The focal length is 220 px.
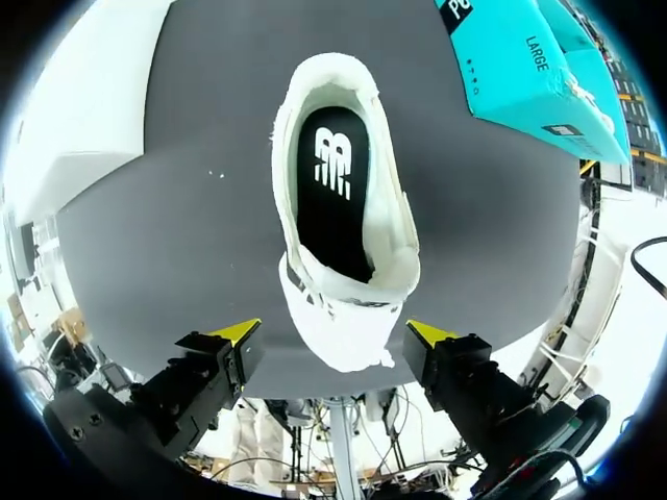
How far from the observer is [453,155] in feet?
0.701

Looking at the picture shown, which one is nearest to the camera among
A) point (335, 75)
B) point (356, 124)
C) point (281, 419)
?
point (335, 75)

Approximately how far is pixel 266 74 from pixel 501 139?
0.303m

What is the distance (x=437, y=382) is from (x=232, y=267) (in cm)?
22.7

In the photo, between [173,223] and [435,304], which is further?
[435,304]

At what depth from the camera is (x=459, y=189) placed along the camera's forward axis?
8.87 inches

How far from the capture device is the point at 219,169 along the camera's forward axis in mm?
200

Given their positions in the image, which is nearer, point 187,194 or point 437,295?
point 187,194

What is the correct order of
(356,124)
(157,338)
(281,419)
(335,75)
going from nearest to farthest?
(335,75) → (356,124) → (157,338) → (281,419)

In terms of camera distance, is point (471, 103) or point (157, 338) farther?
point (157, 338)

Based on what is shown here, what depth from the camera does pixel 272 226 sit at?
0.222m

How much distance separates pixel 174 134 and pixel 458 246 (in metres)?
0.368

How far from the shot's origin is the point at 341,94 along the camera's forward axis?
0.392 feet

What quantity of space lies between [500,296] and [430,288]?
152 mm

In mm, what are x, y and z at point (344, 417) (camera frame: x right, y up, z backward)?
(42, -797, -799)

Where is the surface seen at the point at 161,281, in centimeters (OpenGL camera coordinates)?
(-23.8, -4.9, -22.9)

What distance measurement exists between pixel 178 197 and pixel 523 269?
20.11 inches

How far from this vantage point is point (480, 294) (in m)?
0.271

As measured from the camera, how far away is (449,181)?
0.729 ft

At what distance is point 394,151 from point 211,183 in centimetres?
19.7

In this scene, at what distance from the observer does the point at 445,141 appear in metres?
0.208

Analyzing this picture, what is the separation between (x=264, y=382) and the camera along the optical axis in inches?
11.26

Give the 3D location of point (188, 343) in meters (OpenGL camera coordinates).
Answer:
(-0.058, -0.038, -0.067)
